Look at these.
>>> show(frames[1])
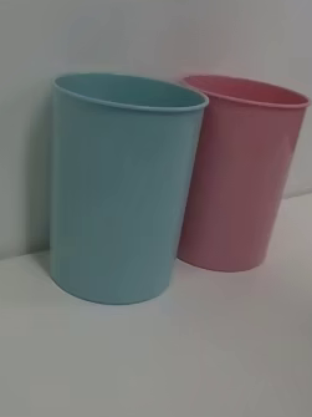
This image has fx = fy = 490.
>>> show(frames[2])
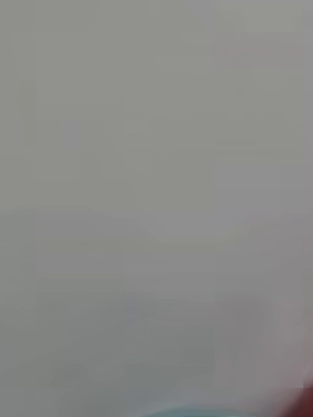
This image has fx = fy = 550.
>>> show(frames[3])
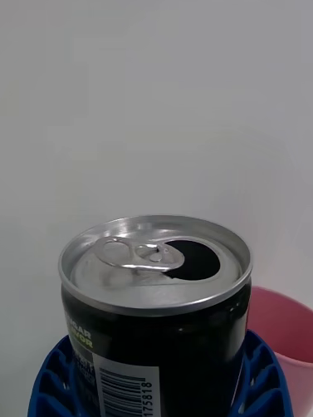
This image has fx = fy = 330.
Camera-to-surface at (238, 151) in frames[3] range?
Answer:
37.3 centimeters
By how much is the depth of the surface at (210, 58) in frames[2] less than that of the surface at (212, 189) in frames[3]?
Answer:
15.1 centimeters
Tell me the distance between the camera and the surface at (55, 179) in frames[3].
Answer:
26.0 centimeters
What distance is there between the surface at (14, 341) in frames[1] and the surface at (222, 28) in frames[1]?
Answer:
46.6 centimeters
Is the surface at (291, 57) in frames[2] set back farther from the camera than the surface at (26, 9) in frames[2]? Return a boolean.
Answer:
true
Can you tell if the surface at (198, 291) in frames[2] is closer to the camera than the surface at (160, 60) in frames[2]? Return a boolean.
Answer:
false
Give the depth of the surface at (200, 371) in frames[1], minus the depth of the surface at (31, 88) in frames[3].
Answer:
22.1 centimeters
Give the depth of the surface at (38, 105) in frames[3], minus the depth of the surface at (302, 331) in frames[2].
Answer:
-9.2 centimeters
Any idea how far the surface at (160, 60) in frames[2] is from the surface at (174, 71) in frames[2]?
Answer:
0.8 centimeters
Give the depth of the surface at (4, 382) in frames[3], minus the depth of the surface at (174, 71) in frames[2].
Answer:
8.2 centimeters
